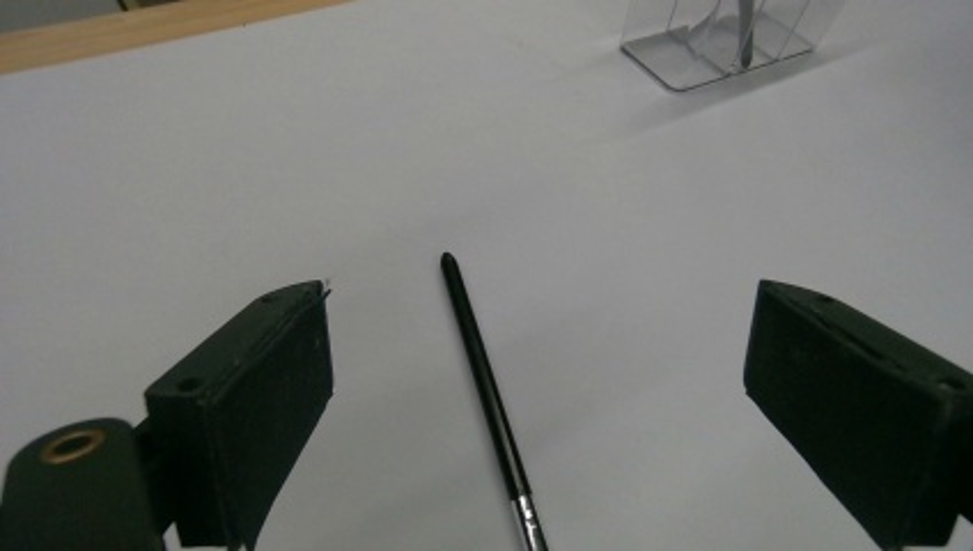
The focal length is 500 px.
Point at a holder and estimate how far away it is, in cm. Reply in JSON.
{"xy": [698, 40], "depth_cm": 26.9}
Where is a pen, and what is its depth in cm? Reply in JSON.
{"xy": [506, 446], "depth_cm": 16.9}
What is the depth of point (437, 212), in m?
0.23
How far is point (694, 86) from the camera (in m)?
0.30
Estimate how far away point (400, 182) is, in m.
0.24
